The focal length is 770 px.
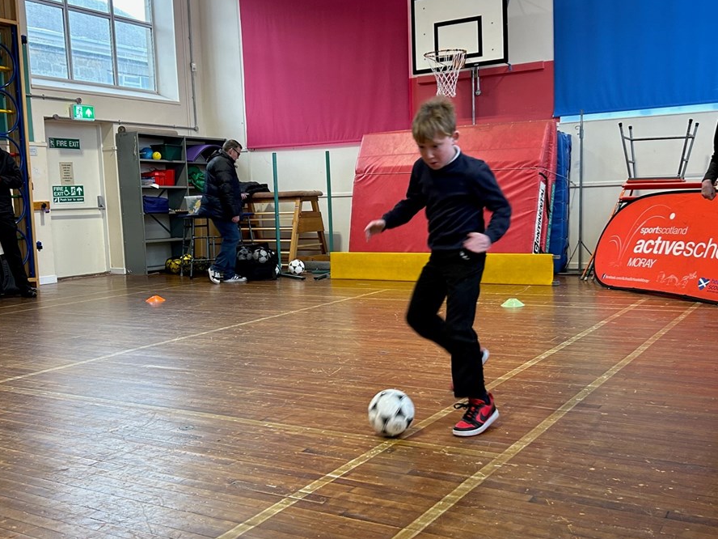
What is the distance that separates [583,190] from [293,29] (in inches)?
218

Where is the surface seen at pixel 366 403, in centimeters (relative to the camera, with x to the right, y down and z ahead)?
(4, 70, 402)

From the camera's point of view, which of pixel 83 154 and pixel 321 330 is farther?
pixel 83 154

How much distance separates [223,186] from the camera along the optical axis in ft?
33.9

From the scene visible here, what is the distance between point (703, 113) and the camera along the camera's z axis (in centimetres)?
981

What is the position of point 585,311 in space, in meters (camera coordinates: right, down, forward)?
(2.01, 0.37, 6.90)

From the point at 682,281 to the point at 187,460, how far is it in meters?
5.73

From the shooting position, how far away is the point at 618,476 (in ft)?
9.40

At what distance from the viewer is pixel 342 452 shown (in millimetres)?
3259

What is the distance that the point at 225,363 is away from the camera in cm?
514

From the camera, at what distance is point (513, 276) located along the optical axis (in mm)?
9095

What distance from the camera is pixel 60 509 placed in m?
2.74

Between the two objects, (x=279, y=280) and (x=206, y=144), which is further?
(x=206, y=144)

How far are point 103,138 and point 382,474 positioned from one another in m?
11.1

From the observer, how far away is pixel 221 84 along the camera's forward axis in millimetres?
13893

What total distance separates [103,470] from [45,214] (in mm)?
9107

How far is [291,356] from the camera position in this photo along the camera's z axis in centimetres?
528

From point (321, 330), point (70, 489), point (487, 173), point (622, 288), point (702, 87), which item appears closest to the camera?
point (70, 489)

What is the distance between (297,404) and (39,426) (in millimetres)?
1290

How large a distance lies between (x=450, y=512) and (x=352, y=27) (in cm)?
1077

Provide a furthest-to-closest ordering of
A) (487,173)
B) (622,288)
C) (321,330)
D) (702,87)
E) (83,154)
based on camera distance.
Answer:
(83,154)
(702,87)
(622,288)
(321,330)
(487,173)

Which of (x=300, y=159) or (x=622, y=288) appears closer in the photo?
(x=622, y=288)

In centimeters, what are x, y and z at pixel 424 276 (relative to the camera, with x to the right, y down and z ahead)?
(31, 3, 367)
